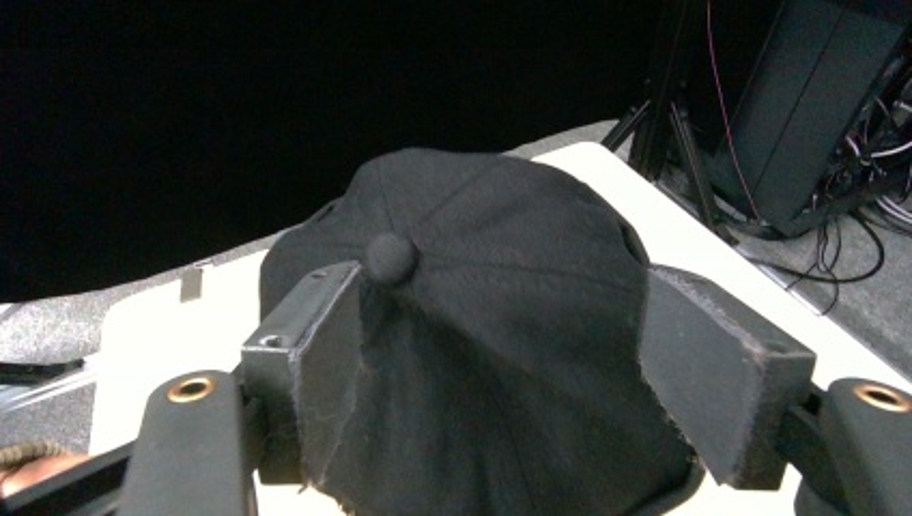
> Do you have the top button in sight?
Yes
